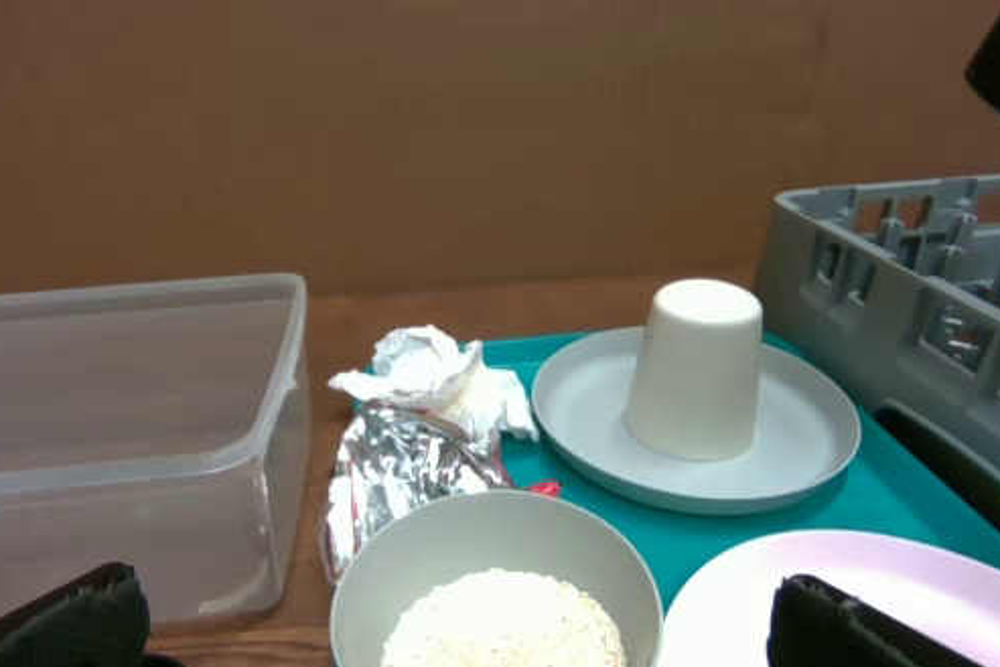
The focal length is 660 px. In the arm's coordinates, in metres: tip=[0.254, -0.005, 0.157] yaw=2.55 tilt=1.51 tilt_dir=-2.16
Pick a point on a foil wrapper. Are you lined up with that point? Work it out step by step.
Foil wrapper: at (410, 463)
Spot straight below the gripper: below the image
Offset right in the image ≈ -0.028 m
Offset up in the image ≈ 0.193 m
Image right, in the arm's axes = (cos(yaw), sin(yaw)) = (cos(2.55), sin(2.55)) = (-0.830, 0.558)
Image up, in the arm's axes = (-sin(yaw), cos(yaw)) = (-0.558, -0.830)
Move = offset right * image right + offset up * image up = -0.028 * (-0.830, 0.558) + 0.193 * (-0.558, -0.830) = (-0.084, -0.176) m
New position = tip + move = (0.254, -0.005) + (-0.084, -0.176) = (0.170, -0.181) m
Length of the move = sqrt((-0.084)^2 + (-0.176)^2) = 0.195 m
Lined up (within 0.02 m)? 0.195 >= 0.02, so no
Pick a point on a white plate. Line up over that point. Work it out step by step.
White plate: at (982, 611)
Spot straight below the gripper: below the image
Offset right in the image ≈ 0.213 m
Offset up in the image ≈ 0.121 m
Image right, in the arm's axes = (cos(yaw), sin(yaw)) = (cos(2.55), sin(2.55)) = (-0.830, 0.558)
Image up, in the arm's axes = (-sin(yaw), cos(yaw)) = (-0.558, -0.830)
Move = offset right * image right + offset up * image up = 0.213 * (-0.830, 0.558) + 0.121 * (-0.558, -0.830) = (-0.244, 0.018) m
New position = tip + move = (0.254, -0.005) + (-0.244, 0.018) = (0.010, 0.013) m
Length of the move = sqrt((-0.244)^2 + 0.018^2) = 0.245 m
Lined up before the move (within 0.02 m)? 0.245 >= 0.02, so no
